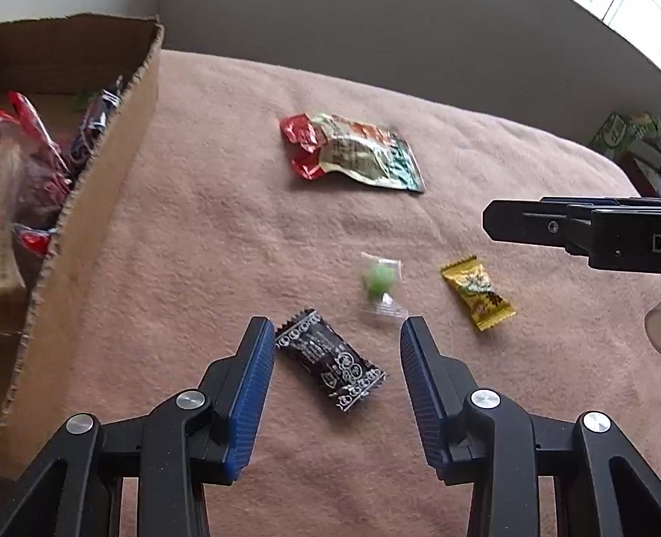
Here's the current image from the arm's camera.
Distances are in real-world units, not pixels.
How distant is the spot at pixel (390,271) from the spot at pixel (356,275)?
1.9 cm.

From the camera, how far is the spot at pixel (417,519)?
14.0 cm.

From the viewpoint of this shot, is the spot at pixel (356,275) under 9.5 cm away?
No.

